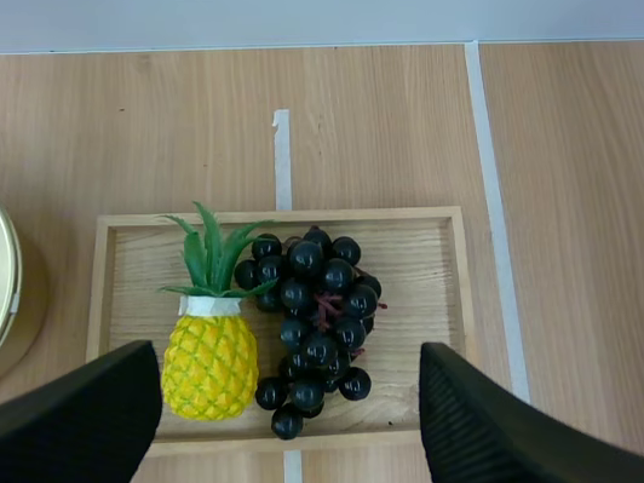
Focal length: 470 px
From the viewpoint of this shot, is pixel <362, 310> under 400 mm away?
yep
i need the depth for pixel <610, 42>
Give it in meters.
Close to 0.39 m.
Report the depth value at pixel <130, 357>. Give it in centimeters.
Maybe 10 cm.
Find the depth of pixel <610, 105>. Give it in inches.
It's 15 in away.
